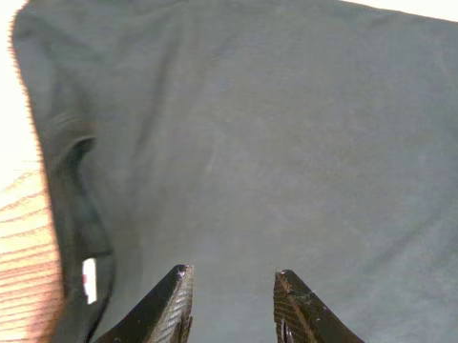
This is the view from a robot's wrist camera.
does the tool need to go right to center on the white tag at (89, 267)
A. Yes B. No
B.
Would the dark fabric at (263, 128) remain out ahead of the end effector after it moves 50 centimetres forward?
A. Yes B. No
B.
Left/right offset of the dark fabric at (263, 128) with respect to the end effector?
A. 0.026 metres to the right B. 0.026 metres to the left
A.
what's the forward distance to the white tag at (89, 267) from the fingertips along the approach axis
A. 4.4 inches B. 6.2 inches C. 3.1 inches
A.
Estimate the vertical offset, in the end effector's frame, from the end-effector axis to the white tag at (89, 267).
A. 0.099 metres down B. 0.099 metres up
A.
